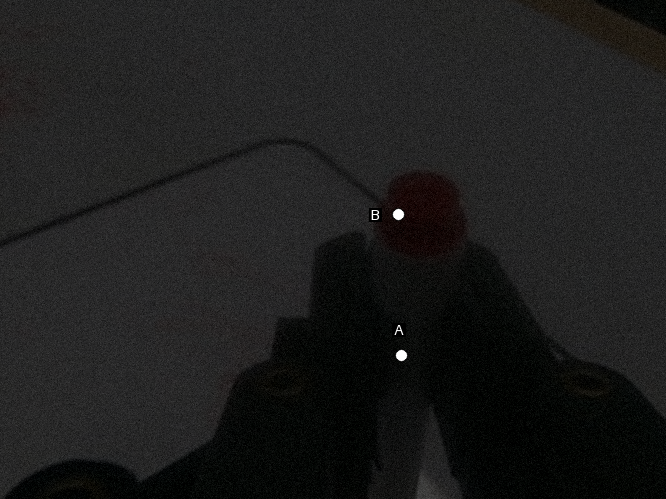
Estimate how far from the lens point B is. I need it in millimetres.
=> 79 mm, roughly.
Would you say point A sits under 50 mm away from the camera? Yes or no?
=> No
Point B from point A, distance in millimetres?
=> I'd say 22 mm.
